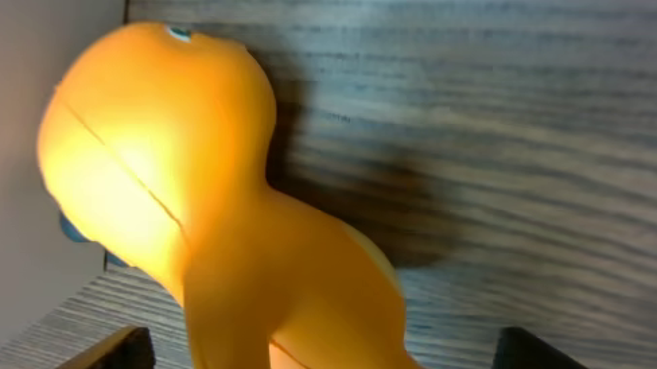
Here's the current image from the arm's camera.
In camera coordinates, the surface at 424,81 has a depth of 0.143 m.
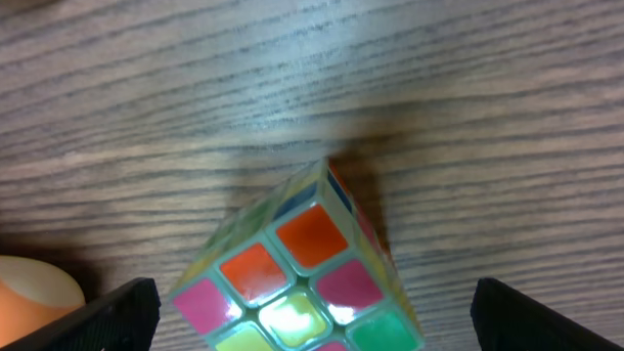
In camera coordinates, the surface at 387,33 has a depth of 0.126 m.
